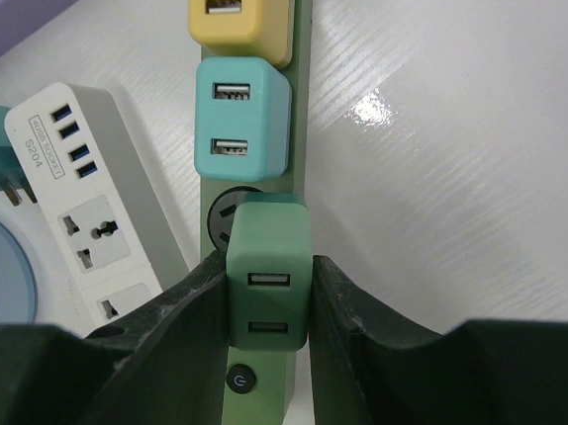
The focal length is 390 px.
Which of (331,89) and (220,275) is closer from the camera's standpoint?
(220,275)

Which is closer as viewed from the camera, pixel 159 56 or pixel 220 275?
pixel 220 275

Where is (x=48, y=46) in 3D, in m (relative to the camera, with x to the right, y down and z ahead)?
(-0.135, -0.095, 0.218)

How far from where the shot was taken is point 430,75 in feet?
0.590

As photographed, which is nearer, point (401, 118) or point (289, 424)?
point (401, 118)

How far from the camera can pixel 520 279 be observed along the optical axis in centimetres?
18.7

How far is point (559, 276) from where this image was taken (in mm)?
183

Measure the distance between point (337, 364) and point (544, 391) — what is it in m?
0.056

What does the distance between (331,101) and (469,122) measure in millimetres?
64

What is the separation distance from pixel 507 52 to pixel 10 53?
0.268 meters

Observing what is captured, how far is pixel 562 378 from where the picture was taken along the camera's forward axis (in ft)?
0.104

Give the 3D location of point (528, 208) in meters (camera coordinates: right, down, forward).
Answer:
(0.114, -0.002, 0.181)

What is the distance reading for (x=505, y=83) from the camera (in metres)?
0.174

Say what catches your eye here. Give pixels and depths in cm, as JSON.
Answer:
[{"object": "green power strip", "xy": [258, 411], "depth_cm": 19.7}, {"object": "round socket", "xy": [220, 213], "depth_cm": 18.1}, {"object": "green plug", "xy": [267, 262], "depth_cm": 11.3}, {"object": "yellow plug", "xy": [240, 15], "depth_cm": 11.8}, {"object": "teal plug", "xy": [241, 121], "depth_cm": 12.3}]

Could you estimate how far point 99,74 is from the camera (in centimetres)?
21.5

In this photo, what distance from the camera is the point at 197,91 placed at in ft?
0.408

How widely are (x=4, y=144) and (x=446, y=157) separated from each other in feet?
0.752

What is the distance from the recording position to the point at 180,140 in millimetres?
211
